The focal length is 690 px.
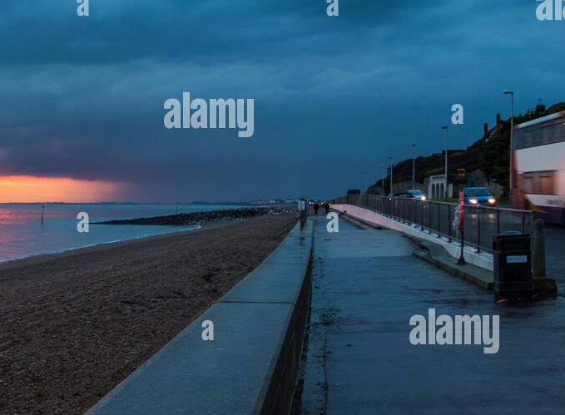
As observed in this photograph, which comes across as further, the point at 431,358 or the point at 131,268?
the point at 131,268

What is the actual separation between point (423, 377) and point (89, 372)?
12.4 feet

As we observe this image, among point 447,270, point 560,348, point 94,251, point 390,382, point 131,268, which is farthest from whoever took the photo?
point 94,251

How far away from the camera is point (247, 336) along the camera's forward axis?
6273mm

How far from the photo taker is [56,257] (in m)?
35.8

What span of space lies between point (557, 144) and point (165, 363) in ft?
83.8

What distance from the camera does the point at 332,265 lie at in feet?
58.7

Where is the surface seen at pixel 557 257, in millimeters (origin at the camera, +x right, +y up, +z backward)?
(6899, -1226, -18484)

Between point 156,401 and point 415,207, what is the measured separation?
23.2 m

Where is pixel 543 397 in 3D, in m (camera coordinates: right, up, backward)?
(2.11, -1.54, -6.03)

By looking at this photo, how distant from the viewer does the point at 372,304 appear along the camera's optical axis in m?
11.5

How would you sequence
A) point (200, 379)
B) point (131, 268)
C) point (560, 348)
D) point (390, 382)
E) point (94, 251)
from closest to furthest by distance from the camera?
point (200, 379) → point (390, 382) → point (560, 348) → point (131, 268) → point (94, 251)

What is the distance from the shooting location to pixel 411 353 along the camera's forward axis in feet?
25.6

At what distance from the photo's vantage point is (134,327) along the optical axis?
10989 mm

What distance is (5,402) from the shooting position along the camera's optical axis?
6.61m

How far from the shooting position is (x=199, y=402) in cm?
422

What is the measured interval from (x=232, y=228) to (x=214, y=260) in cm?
4172

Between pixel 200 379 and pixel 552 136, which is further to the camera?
pixel 552 136

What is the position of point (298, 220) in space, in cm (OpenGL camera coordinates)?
(116, -102, -5532)

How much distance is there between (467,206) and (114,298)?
8.30 metres

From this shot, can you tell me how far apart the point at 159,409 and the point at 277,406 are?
1.03 m

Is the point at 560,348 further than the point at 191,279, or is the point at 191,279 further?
the point at 191,279

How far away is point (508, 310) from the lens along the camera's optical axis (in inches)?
413
